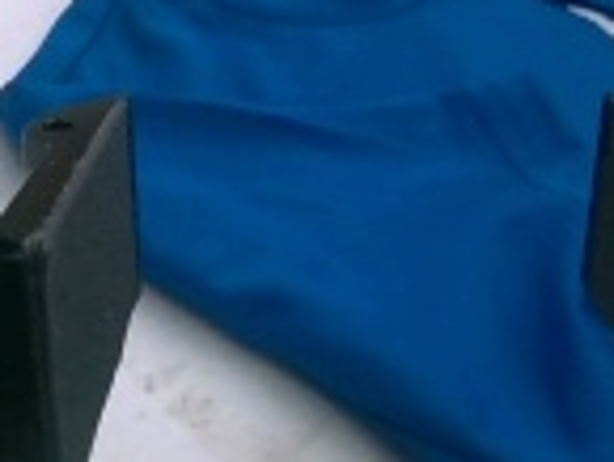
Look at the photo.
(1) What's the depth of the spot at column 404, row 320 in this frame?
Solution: 19 centimetres.
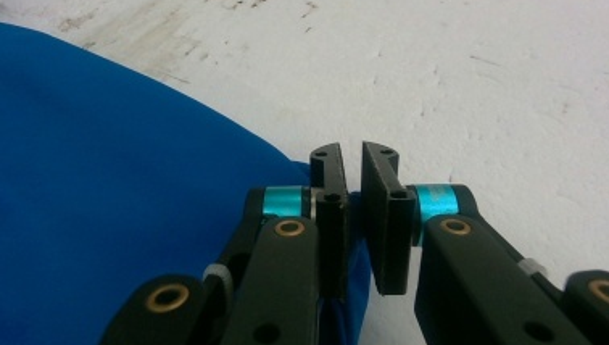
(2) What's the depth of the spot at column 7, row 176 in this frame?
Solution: 16 centimetres.
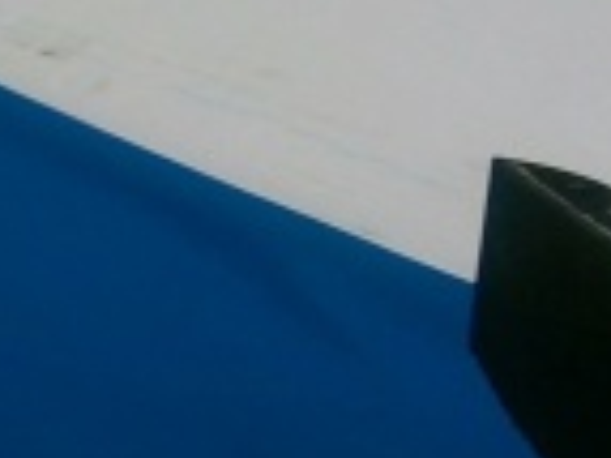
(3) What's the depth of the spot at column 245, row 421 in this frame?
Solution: 20 centimetres.
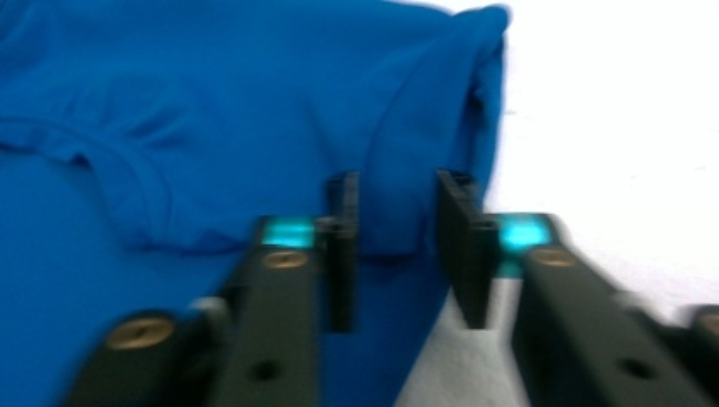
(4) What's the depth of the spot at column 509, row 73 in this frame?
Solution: 14 centimetres.
